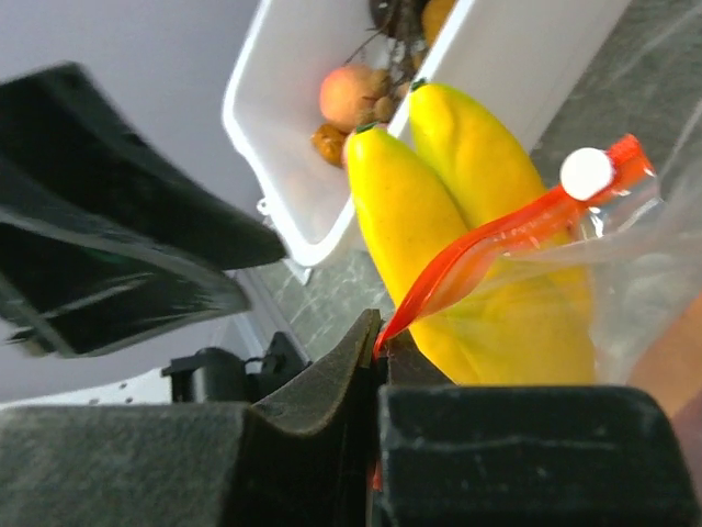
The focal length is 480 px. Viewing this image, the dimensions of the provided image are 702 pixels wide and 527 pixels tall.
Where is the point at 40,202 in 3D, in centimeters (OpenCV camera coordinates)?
(-10.8, -2.1, 17.8)

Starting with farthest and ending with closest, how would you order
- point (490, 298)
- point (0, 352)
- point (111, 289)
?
1. point (0, 352)
2. point (111, 289)
3. point (490, 298)

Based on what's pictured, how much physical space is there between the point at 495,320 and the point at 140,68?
0.599 m

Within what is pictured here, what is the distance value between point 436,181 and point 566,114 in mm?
248

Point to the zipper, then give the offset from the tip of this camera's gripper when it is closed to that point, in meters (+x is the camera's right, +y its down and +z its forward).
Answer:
[475, 247], offset (0.028, -0.023, -0.006)

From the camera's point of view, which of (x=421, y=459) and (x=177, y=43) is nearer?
(x=421, y=459)

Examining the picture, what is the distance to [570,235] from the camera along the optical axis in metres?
0.153

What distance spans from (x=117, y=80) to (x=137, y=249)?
1.706ft

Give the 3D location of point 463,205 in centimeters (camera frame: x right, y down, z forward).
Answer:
(3.8, -2.0, 15.9)

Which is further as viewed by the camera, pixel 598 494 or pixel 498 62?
pixel 498 62

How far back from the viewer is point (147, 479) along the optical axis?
31 millimetres

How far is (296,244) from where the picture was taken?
0.344m

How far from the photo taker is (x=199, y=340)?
2.604 feet

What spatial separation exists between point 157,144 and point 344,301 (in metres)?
0.336

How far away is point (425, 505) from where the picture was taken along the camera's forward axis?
2.8 cm

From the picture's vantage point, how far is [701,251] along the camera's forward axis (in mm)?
254

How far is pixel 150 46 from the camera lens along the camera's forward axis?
1.964 feet

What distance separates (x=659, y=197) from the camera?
0.271 m
